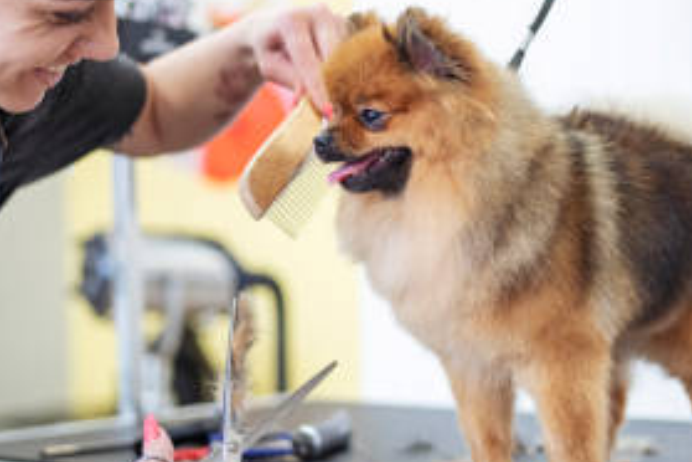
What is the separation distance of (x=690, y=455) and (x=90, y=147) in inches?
28.5

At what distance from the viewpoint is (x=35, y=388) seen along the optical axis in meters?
3.84

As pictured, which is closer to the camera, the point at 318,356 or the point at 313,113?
the point at 313,113

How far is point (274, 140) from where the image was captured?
103cm

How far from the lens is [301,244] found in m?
3.32

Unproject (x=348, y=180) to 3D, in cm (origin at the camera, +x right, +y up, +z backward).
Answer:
(0, 4, -97)

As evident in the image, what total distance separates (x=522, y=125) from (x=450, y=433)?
591mm

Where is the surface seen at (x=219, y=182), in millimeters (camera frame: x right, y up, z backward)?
(-364, 139, -3475)

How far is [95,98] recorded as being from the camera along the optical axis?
4.13 feet

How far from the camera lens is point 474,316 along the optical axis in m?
0.97

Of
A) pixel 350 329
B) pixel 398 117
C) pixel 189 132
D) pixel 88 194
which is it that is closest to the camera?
pixel 398 117

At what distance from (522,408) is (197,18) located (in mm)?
750

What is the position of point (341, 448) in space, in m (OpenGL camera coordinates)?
(-0.01, -0.25, -1.36)

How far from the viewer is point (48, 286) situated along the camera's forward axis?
3882mm

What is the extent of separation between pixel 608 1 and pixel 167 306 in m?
1.67

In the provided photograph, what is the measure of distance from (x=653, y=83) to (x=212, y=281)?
5.31 feet

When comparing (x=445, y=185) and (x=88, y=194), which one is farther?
(x=88, y=194)

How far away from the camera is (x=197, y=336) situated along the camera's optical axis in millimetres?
3121

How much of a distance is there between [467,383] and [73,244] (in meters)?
3.01

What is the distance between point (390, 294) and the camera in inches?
39.9

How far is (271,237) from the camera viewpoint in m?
3.37

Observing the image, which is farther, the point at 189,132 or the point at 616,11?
the point at 616,11

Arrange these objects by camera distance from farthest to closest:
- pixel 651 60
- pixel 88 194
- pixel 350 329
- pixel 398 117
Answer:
pixel 88 194, pixel 350 329, pixel 651 60, pixel 398 117
